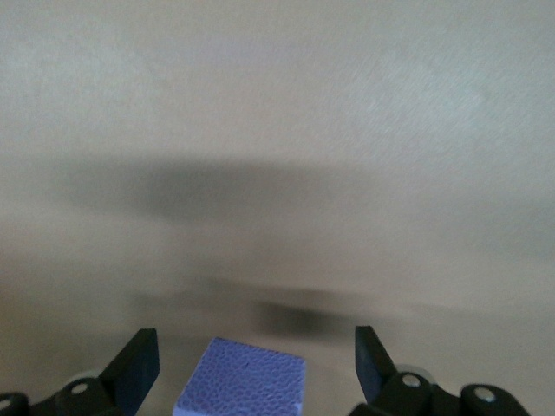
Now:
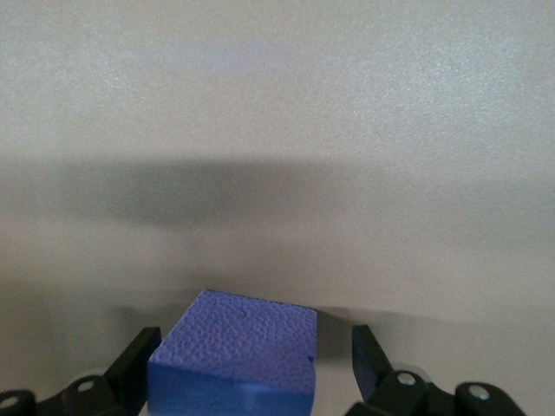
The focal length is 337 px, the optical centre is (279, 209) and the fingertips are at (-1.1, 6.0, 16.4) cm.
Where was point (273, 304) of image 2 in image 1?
[270, 353]
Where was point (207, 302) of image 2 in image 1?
[217, 350]
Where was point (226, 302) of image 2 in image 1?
[232, 351]
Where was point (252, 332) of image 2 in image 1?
[254, 381]
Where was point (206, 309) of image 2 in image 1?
[217, 358]
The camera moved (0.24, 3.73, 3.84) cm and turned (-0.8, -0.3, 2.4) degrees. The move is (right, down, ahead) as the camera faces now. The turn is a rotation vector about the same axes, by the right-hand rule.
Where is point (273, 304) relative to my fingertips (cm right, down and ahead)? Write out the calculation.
In image 1: (270, 353)
Lens distortion: small
With the camera's turn undone = (270, 353) rotated by (0.8, 0.3, -2.4) degrees = (278, 348)
Parallax in y = 348 - 304 = 44 px
Pixels from centre = 348 - 209 = 139 px
Depth = (focal length * move down - pixels from centre * move ahead) / parallax = (337 * 3.73 - 139 * 3.84) / 44 = (1257.01 - 533.76) / 44 = 723.25 / 44 = 16.4 cm
Right of the camera = (x - centre x) * depth / focal length = (273 - 279) * 16.4 / 337 = -0.3 cm
Down from the camera = (y - centre y) * depth / focal length = (304 - 209) * 16.4 / 337 = 4.6 cm
Offset = (right, down, depth) - fingertips = (-0.3, 4.6, 16.4) - (-1.1, 6.0, 16.4) = (0.8, -1.4, 0.0) cm
Would closing now pinch that exact spot? maybe
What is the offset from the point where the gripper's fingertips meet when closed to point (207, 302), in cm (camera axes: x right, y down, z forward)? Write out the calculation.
In image 1: (217, 350)
Lens distortion: small
With the camera's turn undone = (217, 350) rotated by (0.8, 0.3, -2.4) degrees = (225, 347)
Parallax in y = 347 - 302 = 45 px
Pixels from centre = 347 - 209 = 138 px
Depth = (focal length * move down - pixels from centre * move ahead) / parallax = (337 * 3.73 - 138 * 3.84) / 45 = (1257.01 - 529.92) / 45 = 727.09 / 45 = 16.2 cm
Right of the camera = (x - centre x) * depth / focal length = (207 - 279) * 16.2 / 337 = -3.5 cm
Down from the camera = (y - centre y) * depth / focal length = (302 - 209) * 16.2 / 337 = 4.5 cm
Offset = (right, down, depth) - fingertips = (-3.5, 4.5, 16.2) - (-1.1, 6.0, 16.4) = (-2.4, -1.5, -0.2) cm
Would closing now pinch that exact spot? maybe
